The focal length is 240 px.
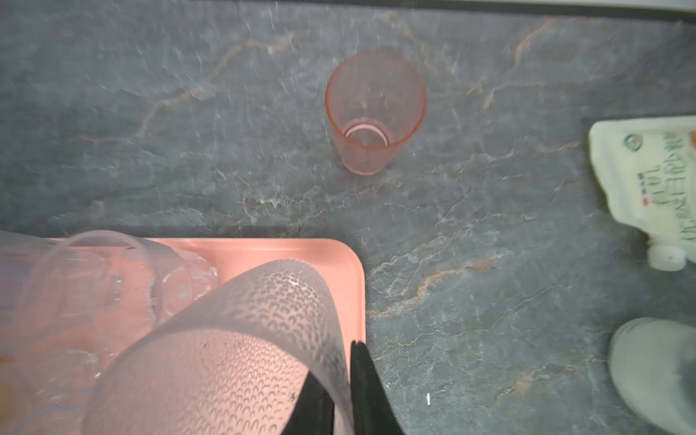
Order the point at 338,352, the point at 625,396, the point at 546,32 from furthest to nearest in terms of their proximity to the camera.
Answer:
the point at 546,32
the point at 625,396
the point at 338,352

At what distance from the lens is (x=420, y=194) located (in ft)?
0.81

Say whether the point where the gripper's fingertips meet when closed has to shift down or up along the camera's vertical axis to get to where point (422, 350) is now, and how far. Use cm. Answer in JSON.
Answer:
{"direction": "down", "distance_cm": 6.4}

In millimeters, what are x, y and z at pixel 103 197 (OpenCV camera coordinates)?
(-238, -17, 245)

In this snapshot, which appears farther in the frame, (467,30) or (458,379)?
(467,30)

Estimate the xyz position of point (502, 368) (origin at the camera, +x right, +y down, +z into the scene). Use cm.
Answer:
(14.6, 12.8, 21.8)

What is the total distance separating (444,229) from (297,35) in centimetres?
26.0

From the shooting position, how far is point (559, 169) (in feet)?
0.82

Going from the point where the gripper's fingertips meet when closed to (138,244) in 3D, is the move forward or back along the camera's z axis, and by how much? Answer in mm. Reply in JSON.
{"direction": "forward", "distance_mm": 50}

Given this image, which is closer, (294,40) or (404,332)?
(404,332)

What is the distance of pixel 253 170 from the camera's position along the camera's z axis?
251 millimetres

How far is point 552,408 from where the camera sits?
21.2 cm

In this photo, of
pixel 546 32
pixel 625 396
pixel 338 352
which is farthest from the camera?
pixel 546 32

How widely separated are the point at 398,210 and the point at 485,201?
0.293ft

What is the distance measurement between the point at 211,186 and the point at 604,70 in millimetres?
444

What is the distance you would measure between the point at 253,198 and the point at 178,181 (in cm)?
7.9

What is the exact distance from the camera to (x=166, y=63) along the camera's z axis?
0.895 feet

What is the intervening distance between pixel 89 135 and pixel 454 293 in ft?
1.32

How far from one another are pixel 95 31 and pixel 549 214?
529 millimetres

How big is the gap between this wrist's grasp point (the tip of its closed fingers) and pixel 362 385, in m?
0.03

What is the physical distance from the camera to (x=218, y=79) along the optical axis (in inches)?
10.62

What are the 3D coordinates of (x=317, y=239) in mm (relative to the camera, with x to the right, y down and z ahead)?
(-21, 20, 223)

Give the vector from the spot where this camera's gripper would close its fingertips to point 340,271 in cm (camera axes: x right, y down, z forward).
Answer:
(0.1, -0.2, 13.4)

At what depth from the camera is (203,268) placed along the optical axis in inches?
8.92

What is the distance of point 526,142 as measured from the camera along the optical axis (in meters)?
0.26

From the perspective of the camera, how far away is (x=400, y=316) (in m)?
0.23

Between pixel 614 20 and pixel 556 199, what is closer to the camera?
pixel 556 199
